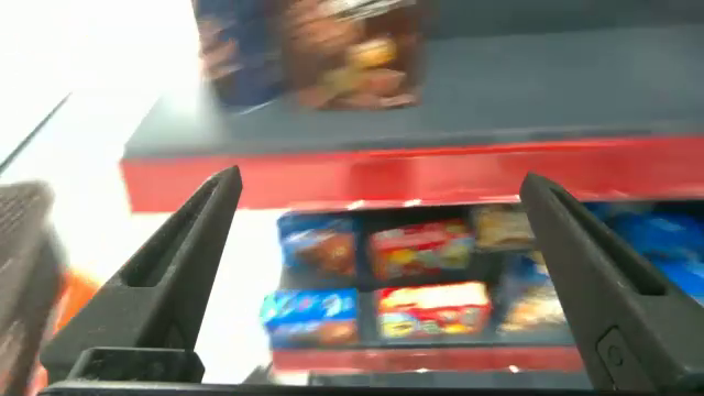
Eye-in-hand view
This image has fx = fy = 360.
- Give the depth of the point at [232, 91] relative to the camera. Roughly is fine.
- The camera is 26 centimeters from the point at [232, 91].
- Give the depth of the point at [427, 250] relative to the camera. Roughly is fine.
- The camera is 55 centimeters from the point at [427, 250].
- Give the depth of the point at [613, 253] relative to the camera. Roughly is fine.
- The camera is 9 centimeters from the point at [613, 253].
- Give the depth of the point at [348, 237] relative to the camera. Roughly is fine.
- The camera is 55 centimeters from the point at [348, 237].
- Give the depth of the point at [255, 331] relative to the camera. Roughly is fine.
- The camera is 53 centimeters from the point at [255, 331].
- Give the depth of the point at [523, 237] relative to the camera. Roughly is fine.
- The camera is 58 centimeters from the point at [523, 237].
